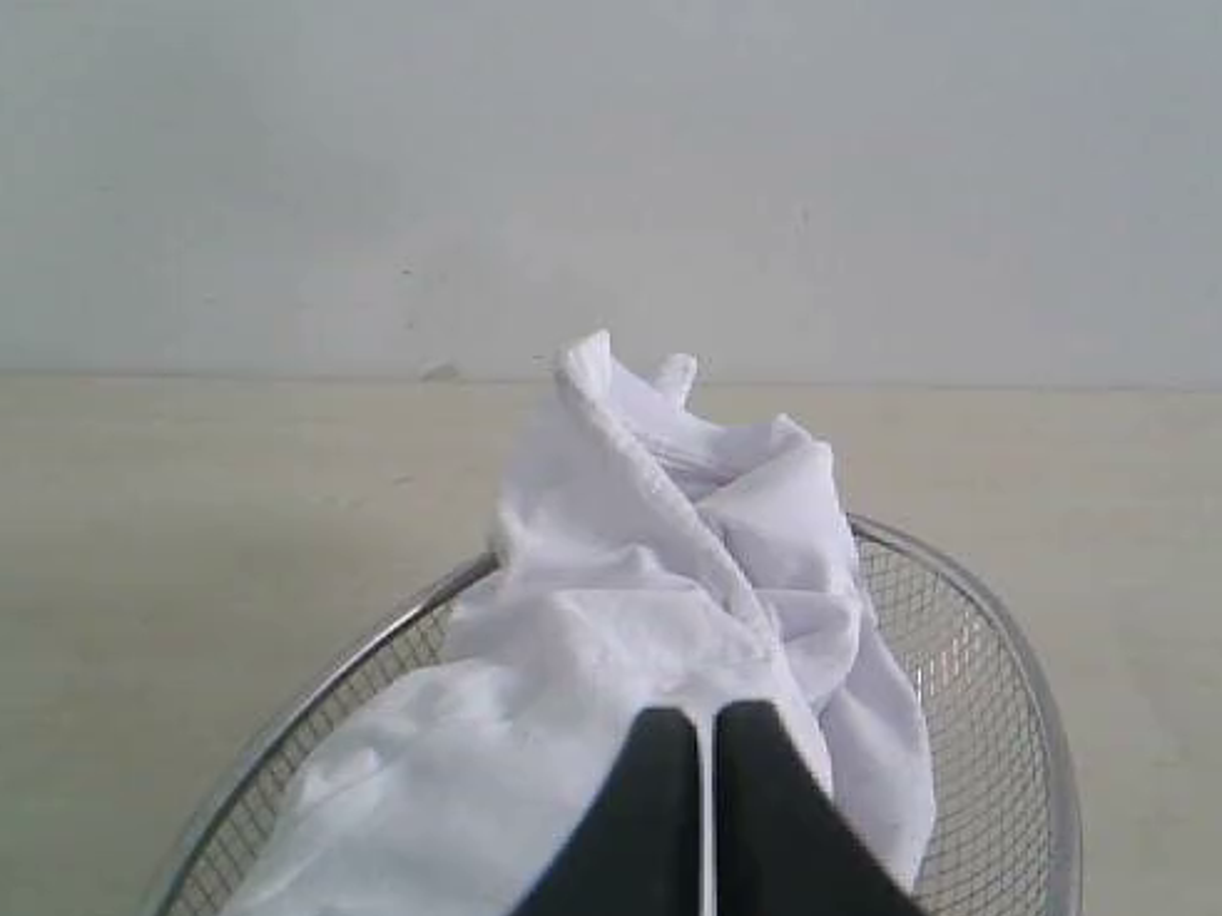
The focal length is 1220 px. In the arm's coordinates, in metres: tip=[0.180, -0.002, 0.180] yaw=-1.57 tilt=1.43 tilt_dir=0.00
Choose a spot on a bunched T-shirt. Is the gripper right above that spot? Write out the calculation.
Bunched T-shirt: pixel (640, 616)
Spot straight below the gripper: below the image
Gap right in the image ≈ -0.018 m
Gap up in the image ≈ 0.209 m
Image right, in the arm's axes = (cos(yaw), sin(yaw)) = (cos(-1.57), sin(-1.57)) = (0.001, -1.000)
Image up, in the arm's axes = (-sin(yaw), cos(yaw)) = (1.000, 0.001)
Move = gap right × image right + gap up × image up = -0.018 × (0.001, -1.000) + 0.209 × (1.000, 0.001) = (0.209, 0.018) m
New position = tip + move = (0.180, -0.002) + (0.209, 0.018) = (0.389, 0.016) m
Distance to move = √(0.209² + 0.018²) = 0.210 m
Lined up (within 0.02 m)? 0.210 ≥ 0.02, so no
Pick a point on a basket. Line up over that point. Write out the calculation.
Basket: pixel (999, 690)
Spot straight below the gripper: below the image
Gap right in the image ≈ 0.109 m
Gap up in the image ≈ 0.262 m
Image right, in the arm's axes = (cos(yaw), sin(yaw)) = (cos(-1.57), sin(-1.57)) = (0.001, -1.000)
Image up, in the arm's axes = (-sin(yaw), cos(yaw)) = (1.000, 0.001)
Move = gap right × image right + gap up × image up = 0.109 × (0.001, -1.000) + 0.262 × (1.000, 0.001) = (0.262, -0.109) m
New position = tip + move = (0.180, -0.002) + (0.262, -0.109) = (0.442, -0.111) m
Distance to move = √(0.262² + (-0.109)²) = 0.284 m
Lined up before moving (within 0.02 m)? 0.284 ≥ 0.02, so no
